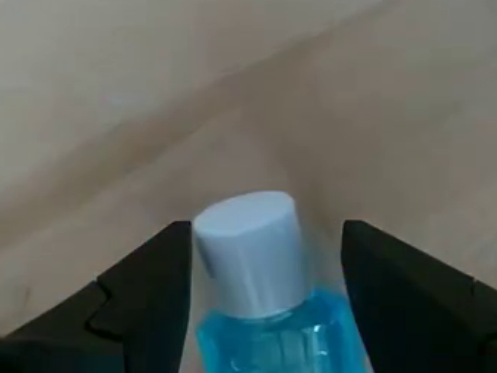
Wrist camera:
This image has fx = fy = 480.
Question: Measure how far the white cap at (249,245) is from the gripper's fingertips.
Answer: Approximately 0.008 metres.

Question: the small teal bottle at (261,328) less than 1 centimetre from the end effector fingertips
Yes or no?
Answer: no

